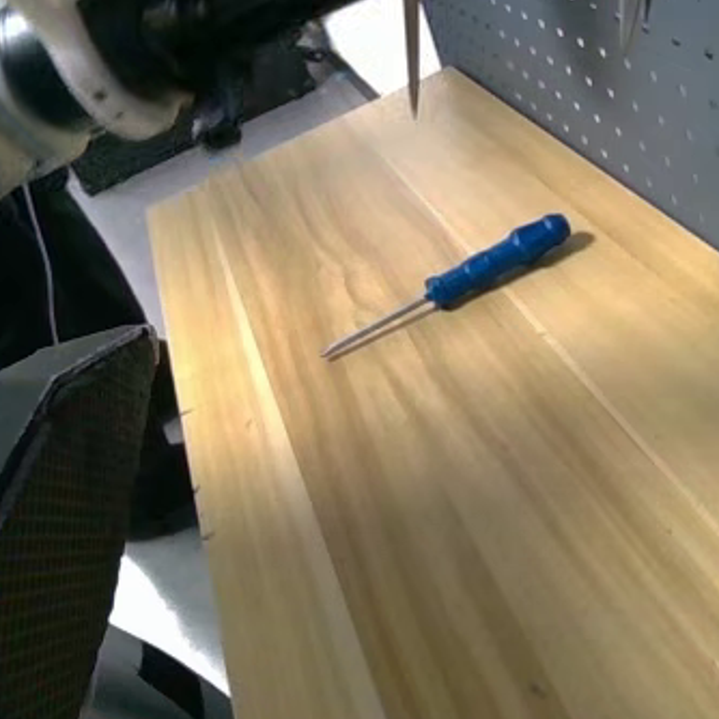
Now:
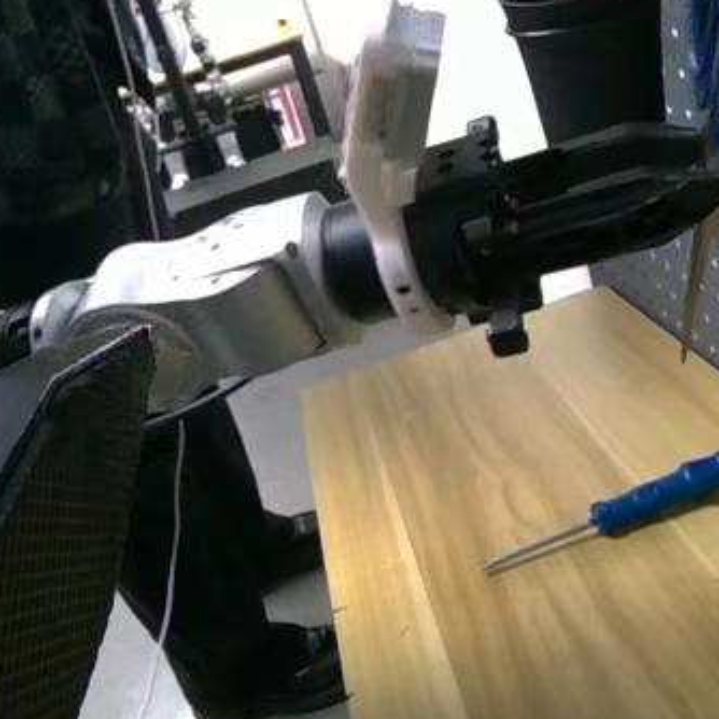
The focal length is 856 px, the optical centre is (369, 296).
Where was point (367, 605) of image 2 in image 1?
[212, 404]
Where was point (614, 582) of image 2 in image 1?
[448, 351]
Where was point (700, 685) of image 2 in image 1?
[523, 433]
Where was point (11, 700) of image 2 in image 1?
on the gripper
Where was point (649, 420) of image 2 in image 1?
[487, 194]
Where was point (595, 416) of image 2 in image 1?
[436, 196]
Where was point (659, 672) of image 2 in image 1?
[486, 427]
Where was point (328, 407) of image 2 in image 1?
[175, 220]
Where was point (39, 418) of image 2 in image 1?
on the gripper
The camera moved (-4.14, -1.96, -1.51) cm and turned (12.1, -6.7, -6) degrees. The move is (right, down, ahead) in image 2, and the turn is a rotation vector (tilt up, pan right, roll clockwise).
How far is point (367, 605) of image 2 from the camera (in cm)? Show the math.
Same point in image 1: (212, 404)
Lens distortion: small
Corrected for the turn = (212, 404) rotated by (-12.1, 6.7, 6) degrees = (288, 579)
Parallax in x = 288 - 367 = -79 px
Pixels from centre = 288 - 369 = -81 px
Depth = (focal length * move right - pixels from centre * move ahead) / parallax = (856 * (-4.14) - (-81) * (-1.51)) / (-79) = (-3543.84 - 122.31) / (-79) = -3666.15 / (-79) = 46.4 cm
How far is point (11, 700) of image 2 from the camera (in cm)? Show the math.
Same point in image 1: it moves with the camera, so can't triangulate
Depth ~ 6.3 cm
